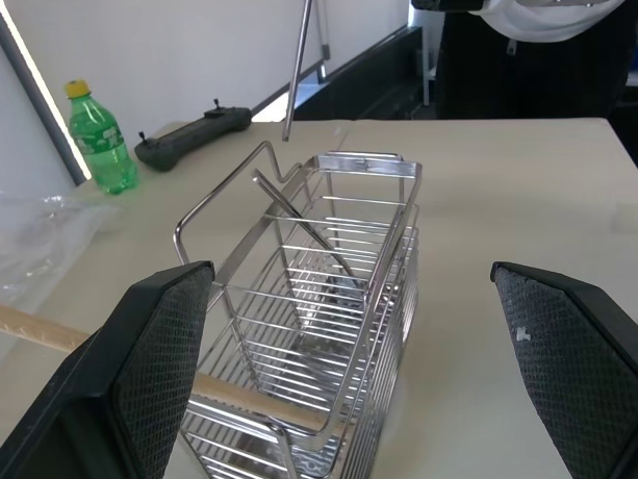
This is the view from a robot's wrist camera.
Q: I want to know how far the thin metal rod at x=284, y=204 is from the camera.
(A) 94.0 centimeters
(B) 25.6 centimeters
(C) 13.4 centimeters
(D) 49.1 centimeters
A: B
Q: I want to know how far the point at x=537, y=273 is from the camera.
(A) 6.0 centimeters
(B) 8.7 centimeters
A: B
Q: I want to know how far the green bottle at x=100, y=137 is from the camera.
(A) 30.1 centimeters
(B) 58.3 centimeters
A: B
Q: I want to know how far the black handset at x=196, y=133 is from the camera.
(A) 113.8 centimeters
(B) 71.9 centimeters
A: B
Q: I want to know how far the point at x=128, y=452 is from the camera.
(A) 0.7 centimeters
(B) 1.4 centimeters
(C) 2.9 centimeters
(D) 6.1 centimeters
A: D
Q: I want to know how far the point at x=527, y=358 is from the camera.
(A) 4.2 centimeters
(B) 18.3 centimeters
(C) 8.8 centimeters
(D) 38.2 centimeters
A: C
